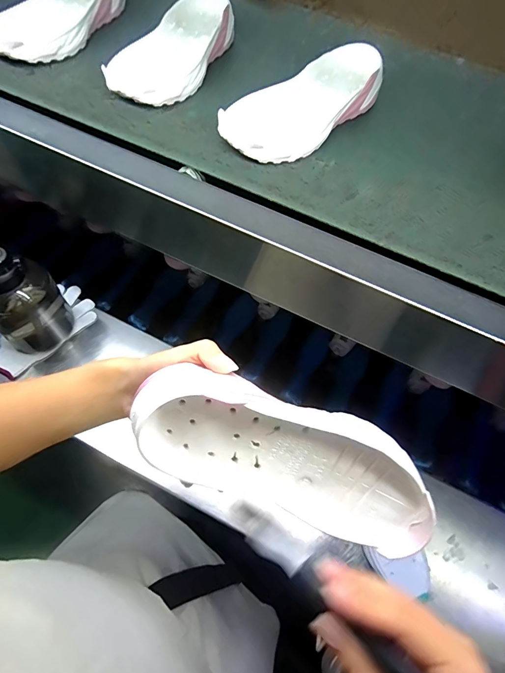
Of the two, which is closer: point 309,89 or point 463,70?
point 309,89

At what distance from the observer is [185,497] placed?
58.4cm

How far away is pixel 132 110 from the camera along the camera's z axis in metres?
0.394

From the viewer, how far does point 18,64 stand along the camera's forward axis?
15.33 inches

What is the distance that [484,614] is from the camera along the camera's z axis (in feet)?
1.800

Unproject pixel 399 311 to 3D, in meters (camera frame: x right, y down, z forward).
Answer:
(0.289, -0.050, 0.717)

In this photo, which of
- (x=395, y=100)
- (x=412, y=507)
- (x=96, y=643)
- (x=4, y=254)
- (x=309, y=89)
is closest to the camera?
(x=96, y=643)

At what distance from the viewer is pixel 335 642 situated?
194mm

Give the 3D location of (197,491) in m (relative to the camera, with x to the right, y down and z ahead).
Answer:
(-0.089, 0.248, 0.584)

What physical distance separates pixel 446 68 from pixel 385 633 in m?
0.606

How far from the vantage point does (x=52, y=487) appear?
82.5 cm

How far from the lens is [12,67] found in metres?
0.389

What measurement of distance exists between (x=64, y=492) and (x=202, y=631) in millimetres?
590

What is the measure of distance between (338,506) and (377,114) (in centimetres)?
43.5

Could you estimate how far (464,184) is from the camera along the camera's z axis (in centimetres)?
39.8

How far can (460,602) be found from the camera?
0.551 metres

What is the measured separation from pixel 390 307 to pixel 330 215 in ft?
1.357

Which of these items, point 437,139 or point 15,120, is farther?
point 437,139

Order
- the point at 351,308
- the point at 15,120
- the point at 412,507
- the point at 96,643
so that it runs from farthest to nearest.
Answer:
the point at 351,308 → the point at 15,120 → the point at 412,507 → the point at 96,643

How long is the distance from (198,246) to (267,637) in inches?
27.52

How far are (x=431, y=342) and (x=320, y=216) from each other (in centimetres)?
43.5

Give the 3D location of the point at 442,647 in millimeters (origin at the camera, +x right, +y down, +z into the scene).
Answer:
(91, 149, 174)

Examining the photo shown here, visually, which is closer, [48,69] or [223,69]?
[48,69]
